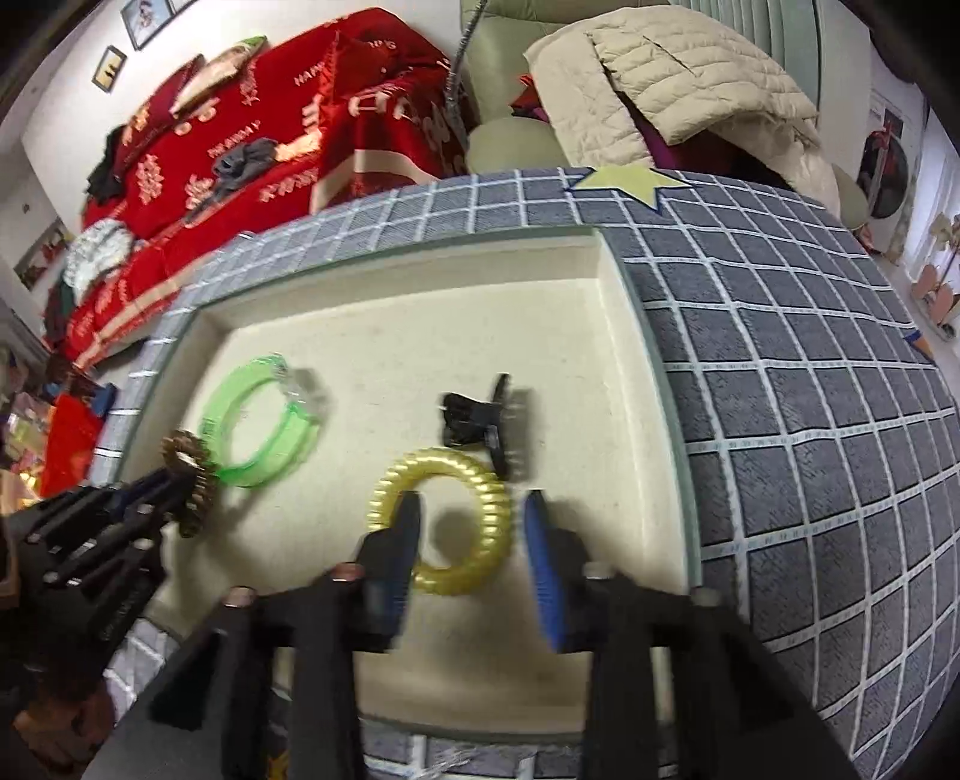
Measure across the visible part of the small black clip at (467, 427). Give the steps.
Physical span ≈ 2.3 cm
Edges: (443, 427), (502, 427)
Span in the image = 502 − 443 = 59 px
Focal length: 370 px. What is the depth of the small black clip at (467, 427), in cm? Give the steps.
Depth = focal length × physical span / span in the image = 370 × 2.3 / 59 = 14.4 cm
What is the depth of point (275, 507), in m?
0.153
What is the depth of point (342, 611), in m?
0.064
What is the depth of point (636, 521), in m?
0.123
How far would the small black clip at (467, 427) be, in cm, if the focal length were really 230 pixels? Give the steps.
Depth = focal length × physical span / span in the image = 230 × 2.3 / 59 = 9.0 cm
